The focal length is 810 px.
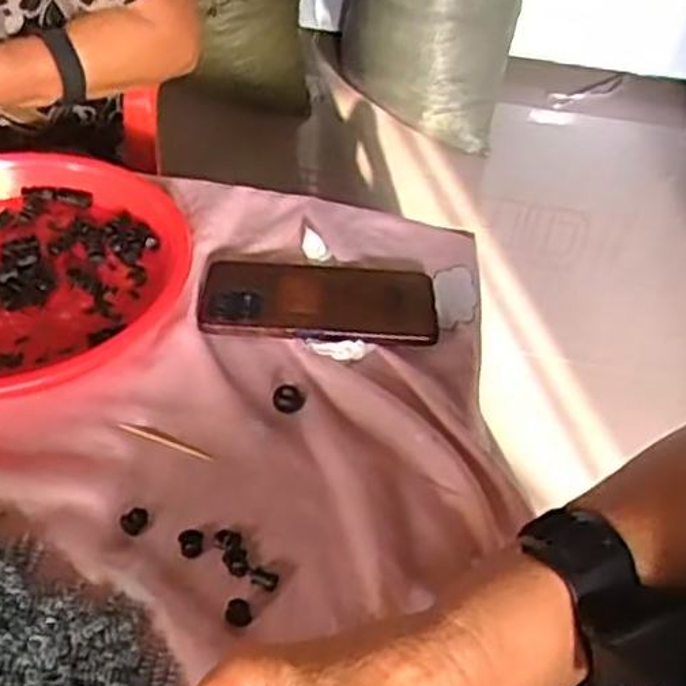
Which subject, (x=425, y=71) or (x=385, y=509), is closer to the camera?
(x=385, y=509)

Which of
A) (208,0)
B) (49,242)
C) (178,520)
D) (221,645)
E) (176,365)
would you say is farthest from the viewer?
(208,0)

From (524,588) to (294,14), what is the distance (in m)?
1.81

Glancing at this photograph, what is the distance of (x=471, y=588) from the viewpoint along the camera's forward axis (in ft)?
1.09

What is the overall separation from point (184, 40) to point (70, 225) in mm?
291

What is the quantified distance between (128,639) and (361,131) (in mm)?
1562

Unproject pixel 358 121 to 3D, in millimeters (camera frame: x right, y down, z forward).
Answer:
(35, -491, 1807)

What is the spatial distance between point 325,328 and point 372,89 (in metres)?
1.31

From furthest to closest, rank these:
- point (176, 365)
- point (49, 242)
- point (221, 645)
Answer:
point (49, 242), point (176, 365), point (221, 645)

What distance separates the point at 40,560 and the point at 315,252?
301 mm

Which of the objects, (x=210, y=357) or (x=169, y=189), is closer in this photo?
(x=210, y=357)

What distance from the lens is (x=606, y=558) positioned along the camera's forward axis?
0.34 metres

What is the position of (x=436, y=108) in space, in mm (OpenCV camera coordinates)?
(194, -489, 1694)

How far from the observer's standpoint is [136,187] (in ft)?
2.08

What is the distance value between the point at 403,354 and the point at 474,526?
0.14 m

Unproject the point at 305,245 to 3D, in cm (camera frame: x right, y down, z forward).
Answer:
(-2.9, -7.5, 62.5)

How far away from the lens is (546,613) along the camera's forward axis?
0.33 m

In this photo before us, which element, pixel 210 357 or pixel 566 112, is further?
pixel 566 112

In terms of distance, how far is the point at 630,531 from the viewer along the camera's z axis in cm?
35.3

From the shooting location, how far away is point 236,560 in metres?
0.43

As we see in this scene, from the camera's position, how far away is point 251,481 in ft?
1.54

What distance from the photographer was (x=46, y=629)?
38.1 cm

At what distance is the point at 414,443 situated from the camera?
0.49m
